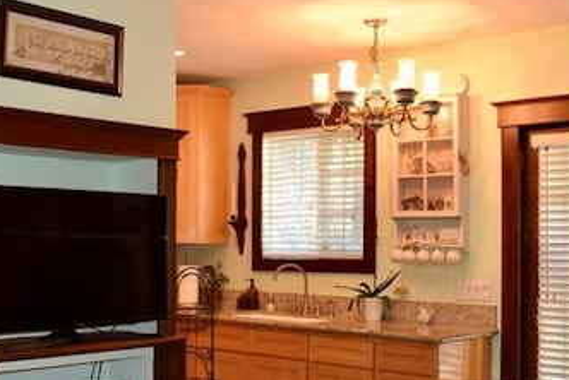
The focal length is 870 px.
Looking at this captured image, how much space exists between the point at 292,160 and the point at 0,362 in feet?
11.1

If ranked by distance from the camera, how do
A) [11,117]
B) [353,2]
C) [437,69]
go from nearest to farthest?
[11,117] < [353,2] < [437,69]

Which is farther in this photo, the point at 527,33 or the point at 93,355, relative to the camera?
the point at 527,33

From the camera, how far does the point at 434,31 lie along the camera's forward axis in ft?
17.0

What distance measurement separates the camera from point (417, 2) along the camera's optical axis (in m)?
4.54

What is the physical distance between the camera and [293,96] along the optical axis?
6.14m

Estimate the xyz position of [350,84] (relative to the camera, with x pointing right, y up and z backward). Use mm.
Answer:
(317, 508, -4293)

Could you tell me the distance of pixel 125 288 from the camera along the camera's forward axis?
145 inches

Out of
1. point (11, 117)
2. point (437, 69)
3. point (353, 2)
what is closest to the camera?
point (11, 117)

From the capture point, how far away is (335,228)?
5.92 metres

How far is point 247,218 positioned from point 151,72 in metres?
2.51

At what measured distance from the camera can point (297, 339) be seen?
206 inches

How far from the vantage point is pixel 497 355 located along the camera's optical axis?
16.9 feet

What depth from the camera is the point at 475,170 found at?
210 inches

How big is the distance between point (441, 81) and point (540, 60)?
0.62 metres

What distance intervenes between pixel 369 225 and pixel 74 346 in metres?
2.76

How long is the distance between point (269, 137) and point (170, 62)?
225 cm

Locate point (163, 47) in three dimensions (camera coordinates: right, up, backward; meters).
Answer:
(-0.56, 0.66, -4.05)

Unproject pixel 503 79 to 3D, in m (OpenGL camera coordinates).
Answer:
(1.28, 0.64, -5.26)

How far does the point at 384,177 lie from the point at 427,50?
0.84 meters

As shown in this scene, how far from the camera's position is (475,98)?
5.37 m

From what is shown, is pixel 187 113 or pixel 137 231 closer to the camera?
pixel 137 231

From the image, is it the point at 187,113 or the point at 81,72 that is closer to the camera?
the point at 81,72
